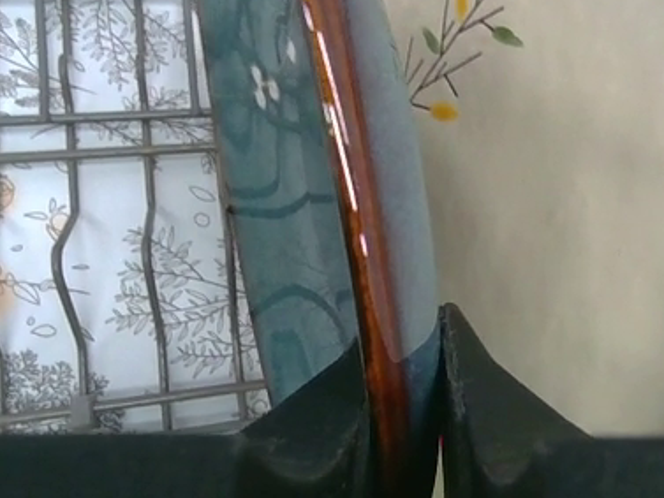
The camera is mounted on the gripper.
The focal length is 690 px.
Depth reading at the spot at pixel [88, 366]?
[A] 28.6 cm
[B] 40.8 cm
A
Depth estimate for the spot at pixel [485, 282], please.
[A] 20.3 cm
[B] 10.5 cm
A
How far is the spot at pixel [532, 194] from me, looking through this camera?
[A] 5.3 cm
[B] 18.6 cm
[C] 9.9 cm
B
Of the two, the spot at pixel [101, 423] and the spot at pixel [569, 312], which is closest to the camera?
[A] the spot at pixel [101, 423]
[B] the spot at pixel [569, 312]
B
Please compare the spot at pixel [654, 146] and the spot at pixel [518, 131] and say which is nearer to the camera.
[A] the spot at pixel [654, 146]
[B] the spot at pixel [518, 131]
A
